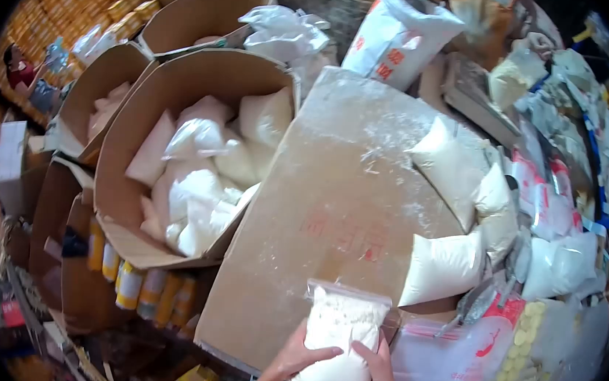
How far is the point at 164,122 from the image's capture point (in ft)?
2.555

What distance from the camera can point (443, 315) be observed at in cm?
44.0

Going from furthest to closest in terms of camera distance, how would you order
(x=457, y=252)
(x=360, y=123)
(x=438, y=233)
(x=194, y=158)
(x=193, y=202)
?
(x=194, y=158)
(x=193, y=202)
(x=360, y=123)
(x=438, y=233)
(x=457, y=252)

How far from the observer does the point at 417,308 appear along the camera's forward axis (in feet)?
1.542

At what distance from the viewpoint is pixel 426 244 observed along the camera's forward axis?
17.60 inches

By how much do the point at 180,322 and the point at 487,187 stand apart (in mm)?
1301

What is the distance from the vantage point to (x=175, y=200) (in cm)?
82.3

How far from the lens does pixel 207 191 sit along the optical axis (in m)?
0.836

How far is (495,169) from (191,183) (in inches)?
42.46

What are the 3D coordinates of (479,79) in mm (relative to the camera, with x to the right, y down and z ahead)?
(632, -406, 560)

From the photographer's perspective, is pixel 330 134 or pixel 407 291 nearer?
pixel 407 291

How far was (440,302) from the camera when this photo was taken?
1.518 feet

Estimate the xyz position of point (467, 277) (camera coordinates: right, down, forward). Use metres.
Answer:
(0.411, 0.216, 0.429)

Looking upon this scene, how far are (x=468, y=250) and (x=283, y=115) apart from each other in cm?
74.2

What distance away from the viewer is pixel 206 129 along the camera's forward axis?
2.641ft

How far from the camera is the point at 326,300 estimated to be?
40.5 cm

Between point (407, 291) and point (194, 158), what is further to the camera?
point (194, 158)

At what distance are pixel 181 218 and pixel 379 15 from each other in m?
1.081

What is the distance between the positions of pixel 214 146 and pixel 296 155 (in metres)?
0.405

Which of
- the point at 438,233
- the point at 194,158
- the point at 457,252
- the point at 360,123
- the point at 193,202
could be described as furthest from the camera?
the point at 194,158

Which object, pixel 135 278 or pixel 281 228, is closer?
pixel 281 228

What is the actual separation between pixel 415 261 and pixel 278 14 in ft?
3.315

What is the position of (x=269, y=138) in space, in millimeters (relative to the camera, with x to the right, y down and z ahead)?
(-143, -212, 908)
